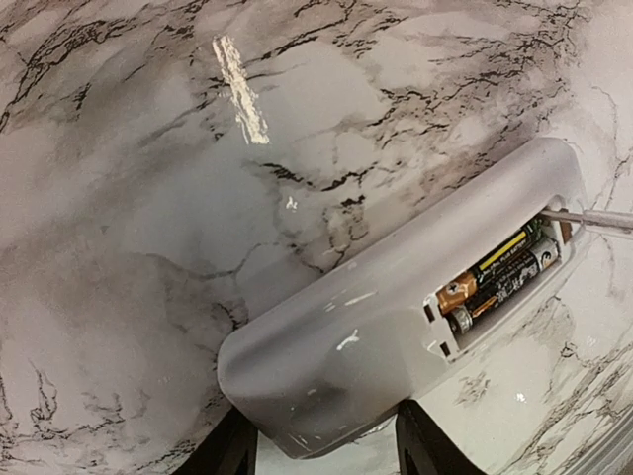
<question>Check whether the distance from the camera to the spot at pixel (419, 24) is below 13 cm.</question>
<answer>yes</answer>
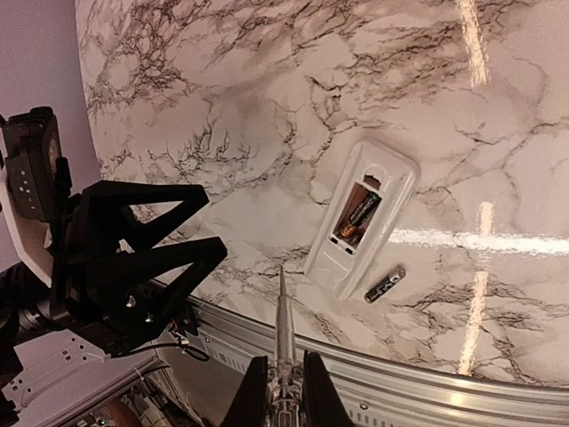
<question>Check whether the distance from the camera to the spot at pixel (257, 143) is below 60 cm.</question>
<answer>yes</answer>
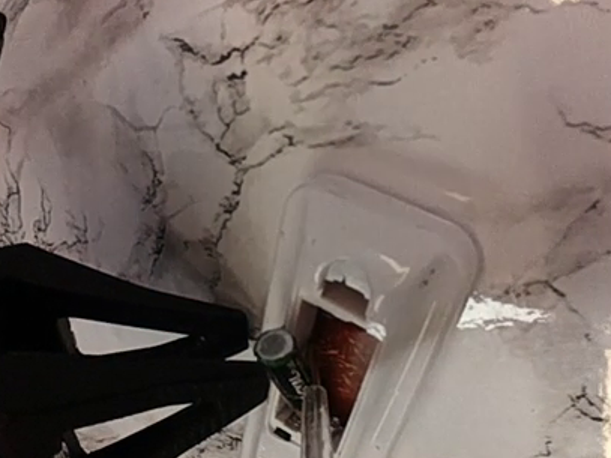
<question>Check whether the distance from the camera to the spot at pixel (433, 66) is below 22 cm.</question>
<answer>yes</answer>
